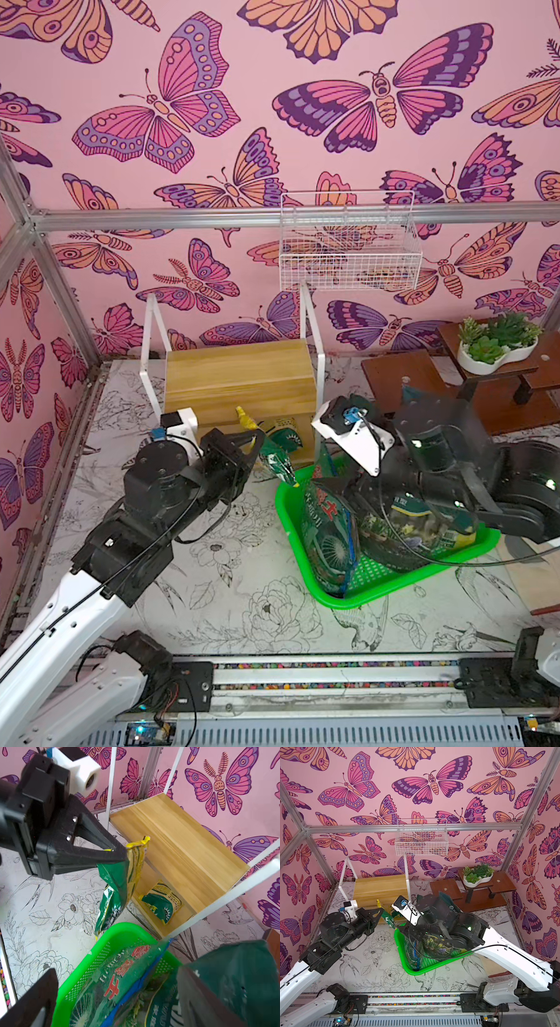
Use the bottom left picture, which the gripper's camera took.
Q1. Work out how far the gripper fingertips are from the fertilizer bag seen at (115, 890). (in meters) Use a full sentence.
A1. Measured from the fingertips, the fertilizer bag seen at (115, 890) is 0.098 meters away.

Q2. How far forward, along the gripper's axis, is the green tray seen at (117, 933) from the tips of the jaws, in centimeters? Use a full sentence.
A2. The forward distance from the fingertips along the gripper's axis to the green tray seen at (117, 933) is 22.8 centimeters.

